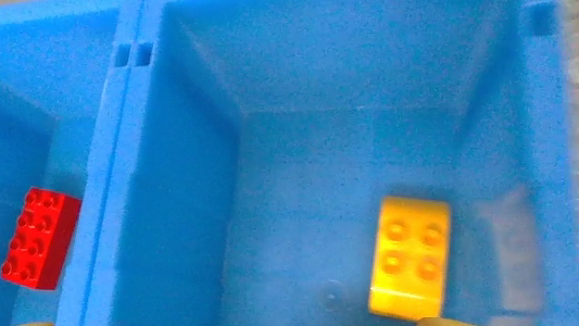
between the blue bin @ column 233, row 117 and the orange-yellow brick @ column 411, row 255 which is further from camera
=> the blue bin
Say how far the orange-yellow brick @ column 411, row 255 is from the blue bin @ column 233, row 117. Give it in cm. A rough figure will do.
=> 13 cm
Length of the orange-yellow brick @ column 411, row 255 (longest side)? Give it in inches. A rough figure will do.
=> 2 in
